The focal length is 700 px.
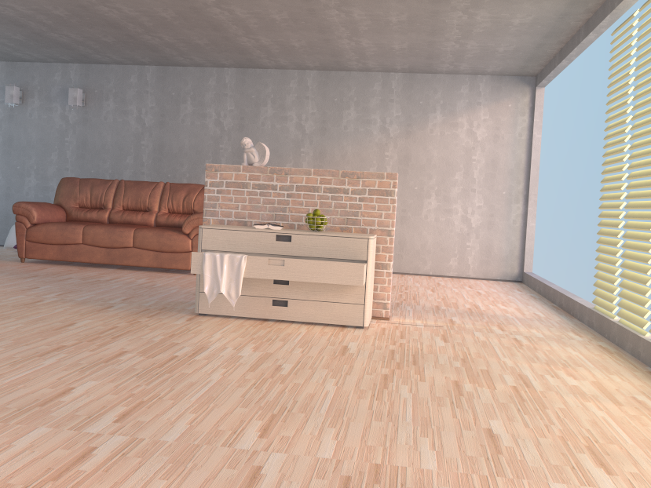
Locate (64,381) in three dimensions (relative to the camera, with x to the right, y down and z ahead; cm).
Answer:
(-109, 58, 290)

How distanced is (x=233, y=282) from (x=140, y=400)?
5.87 ft

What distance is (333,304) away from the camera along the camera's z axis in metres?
4.59

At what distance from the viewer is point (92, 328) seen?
407cm

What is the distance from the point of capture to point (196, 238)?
7128 millimetres

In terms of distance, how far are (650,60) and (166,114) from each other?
6.17m

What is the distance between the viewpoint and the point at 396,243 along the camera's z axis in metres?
8.61

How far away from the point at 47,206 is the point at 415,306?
4381 mm

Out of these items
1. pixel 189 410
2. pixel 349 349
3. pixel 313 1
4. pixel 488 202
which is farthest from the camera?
pixel 488 202

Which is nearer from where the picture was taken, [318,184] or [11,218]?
[318,184]

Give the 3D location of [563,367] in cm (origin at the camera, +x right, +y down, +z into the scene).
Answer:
(128, 66, 378)

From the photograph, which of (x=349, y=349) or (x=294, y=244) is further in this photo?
(x=294, y=244)

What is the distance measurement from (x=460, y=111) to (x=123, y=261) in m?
4.33

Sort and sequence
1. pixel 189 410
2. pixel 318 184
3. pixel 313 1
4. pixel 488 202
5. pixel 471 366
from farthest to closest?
pixel 488 202
pixel 313 1
pixel 318 184
pixel 471 366
pixel 189 410

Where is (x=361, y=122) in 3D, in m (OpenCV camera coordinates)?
(0.45, -1.50, 8.59)

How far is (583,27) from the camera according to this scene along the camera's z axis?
6000 millimetres

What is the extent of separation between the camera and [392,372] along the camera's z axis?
3430 millimetres

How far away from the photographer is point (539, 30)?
626 cm

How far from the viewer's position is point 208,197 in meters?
5.13

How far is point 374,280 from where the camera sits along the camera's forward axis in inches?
197

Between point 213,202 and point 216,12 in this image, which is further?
point 216,12

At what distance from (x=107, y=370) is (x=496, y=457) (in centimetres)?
174

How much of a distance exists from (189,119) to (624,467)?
24.5 feet
